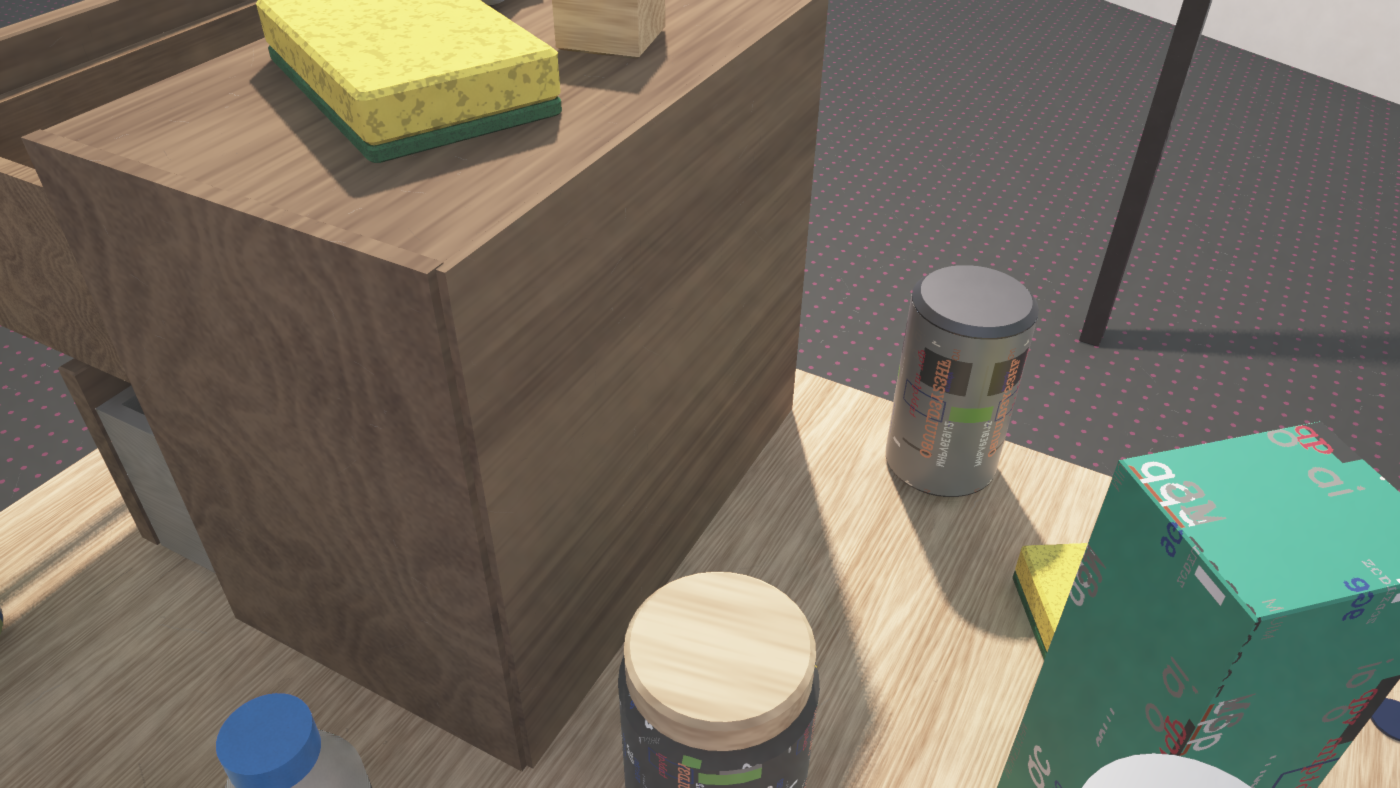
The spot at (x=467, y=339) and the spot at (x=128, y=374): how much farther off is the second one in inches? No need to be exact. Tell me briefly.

Around 4 in, I think.

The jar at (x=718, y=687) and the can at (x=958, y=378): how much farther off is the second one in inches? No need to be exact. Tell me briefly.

Around 8 in, I think.

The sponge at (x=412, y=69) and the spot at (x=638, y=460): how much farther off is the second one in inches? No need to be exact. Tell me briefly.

Around 5 in, I think.

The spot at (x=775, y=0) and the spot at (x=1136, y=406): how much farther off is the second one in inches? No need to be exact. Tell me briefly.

Around 54 in, I think.

